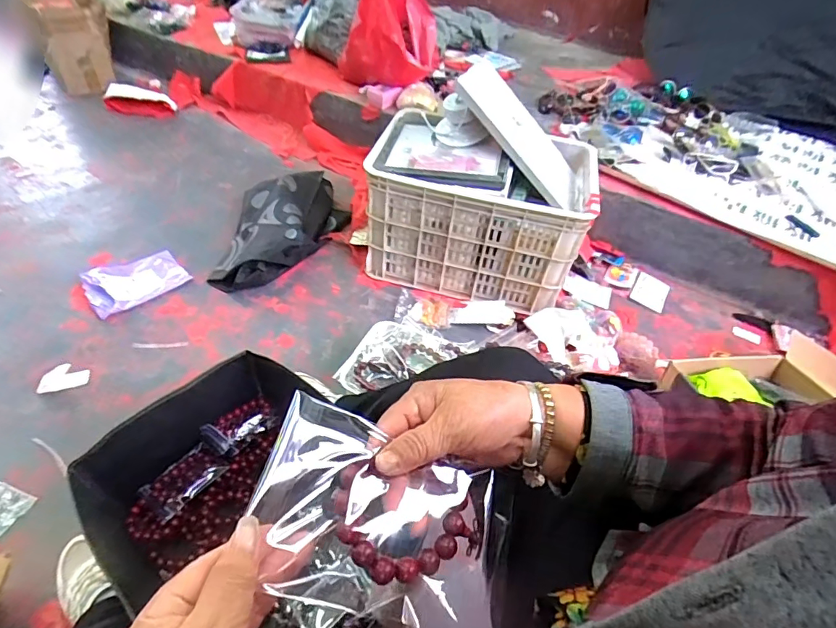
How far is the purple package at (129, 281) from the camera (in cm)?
110.1
